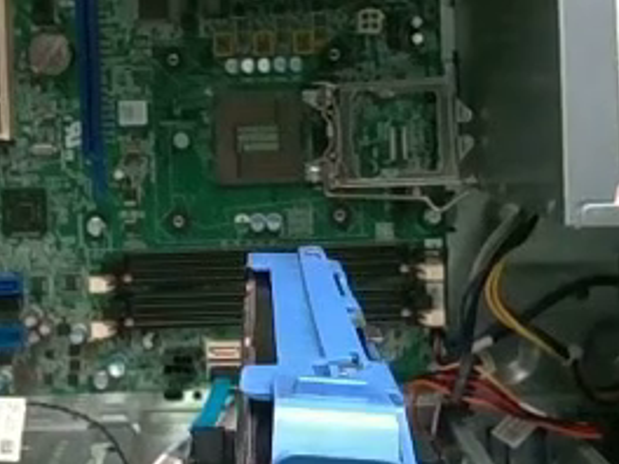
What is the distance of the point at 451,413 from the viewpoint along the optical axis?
1.419ft

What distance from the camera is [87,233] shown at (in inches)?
16.85

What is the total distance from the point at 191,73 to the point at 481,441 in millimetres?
206

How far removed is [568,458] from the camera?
0.431m

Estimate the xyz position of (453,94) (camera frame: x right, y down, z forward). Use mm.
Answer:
(63, -61, 409)

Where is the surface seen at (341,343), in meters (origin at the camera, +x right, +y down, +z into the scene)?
(0.005, 0.020, 0.172)

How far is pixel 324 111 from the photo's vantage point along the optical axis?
1.385 feet

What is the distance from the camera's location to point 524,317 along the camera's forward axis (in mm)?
454

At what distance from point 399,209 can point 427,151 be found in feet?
0.099

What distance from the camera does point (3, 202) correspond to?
16.60 inches

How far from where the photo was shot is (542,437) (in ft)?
1.495

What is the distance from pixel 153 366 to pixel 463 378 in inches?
5.54

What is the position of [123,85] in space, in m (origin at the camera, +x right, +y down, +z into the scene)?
(-0.086, -0.067, 0.419)

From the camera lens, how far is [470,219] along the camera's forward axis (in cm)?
44.8

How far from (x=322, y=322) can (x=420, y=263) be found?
25.1cm

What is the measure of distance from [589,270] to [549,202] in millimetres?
157

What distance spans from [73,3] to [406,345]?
0.221 metres

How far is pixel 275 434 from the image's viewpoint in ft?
0.426
